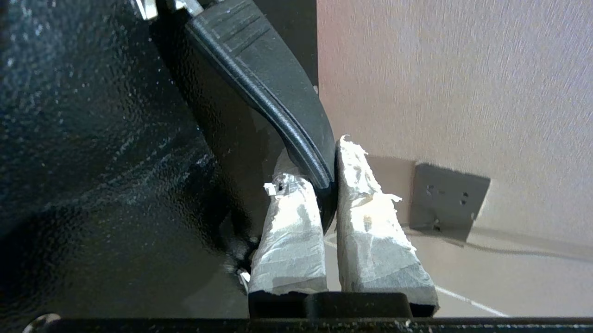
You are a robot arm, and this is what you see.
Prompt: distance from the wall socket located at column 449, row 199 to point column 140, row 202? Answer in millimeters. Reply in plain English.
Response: 434 mm

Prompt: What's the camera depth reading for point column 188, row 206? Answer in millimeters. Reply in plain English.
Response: 120 mm.

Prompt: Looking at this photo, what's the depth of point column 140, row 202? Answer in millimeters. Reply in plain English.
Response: Approximately 101 mm.

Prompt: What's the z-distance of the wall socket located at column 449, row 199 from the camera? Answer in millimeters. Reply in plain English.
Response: The camera is 434 mm from the wall socket located at column 449, row 199.

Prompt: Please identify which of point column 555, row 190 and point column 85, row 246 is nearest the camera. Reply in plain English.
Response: Point column 85, row 246 is closest.

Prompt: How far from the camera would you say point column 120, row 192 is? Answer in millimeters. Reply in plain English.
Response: I'd say 95 mm.

